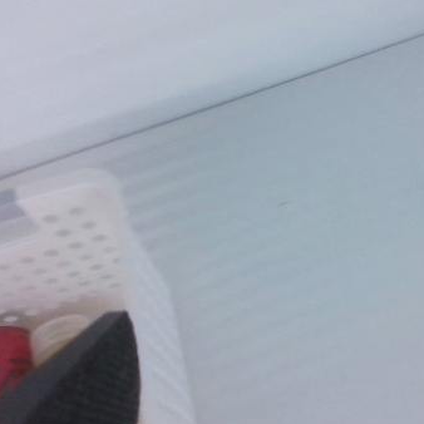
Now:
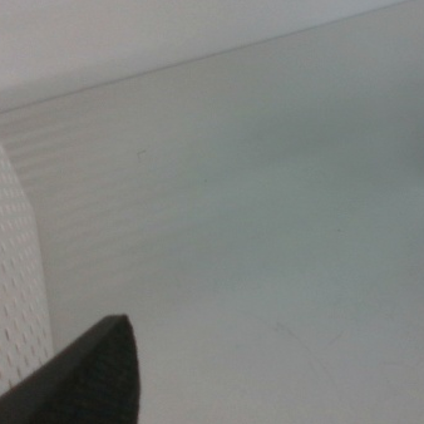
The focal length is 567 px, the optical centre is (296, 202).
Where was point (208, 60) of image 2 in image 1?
[353, 58]
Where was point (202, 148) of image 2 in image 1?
[356, 194]
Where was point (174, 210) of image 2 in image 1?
[331, 285]
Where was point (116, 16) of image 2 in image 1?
[252, 23]
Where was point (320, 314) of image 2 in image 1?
out of view
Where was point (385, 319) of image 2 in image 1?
out of view
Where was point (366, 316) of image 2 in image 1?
out of view
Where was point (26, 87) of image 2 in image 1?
[143, 106]
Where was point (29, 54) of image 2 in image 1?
[148, 73]
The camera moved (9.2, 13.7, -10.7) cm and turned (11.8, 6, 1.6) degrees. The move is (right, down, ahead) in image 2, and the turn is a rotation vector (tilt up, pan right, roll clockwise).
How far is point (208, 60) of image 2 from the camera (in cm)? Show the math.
In image 1: (353, 58)
Lens distortion: small
Without the rotation = (353, 58) rotated by (-11.8, -6, -1.6) degrees = (290, 178)
Disparity in y = 178 - 60 = 118 px
Pixels from centre = 178 - 202 = -24 px
Depth = (focal length * move down - pixels from centre * move ahead) / disparity = (567 * 13.7 - (-24) * (-10.7)) / 118 = (7767.9 - 256.8) / 118 = 7511.1 / 118 = 63.7 cm
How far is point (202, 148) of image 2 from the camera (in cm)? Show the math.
In image 1: (356, 194)
Lens distortion: small
Without the rotation = (356, 194) rotated by (-11.8, -6, -1.6) degrees = (298, 311)
Disparity in y = 311 - 148 = 163 px
Pixels from centre = 311 - 202 = 109 px
Depth = (focal length * move down - pixels from centre * move ahead) / disparity = (567 * 13.7 - 109 * (-10.7)) / 163 = (7767.9 - (-1166.3)) / 163 = 8934.2 / 163 = 54.8 cm
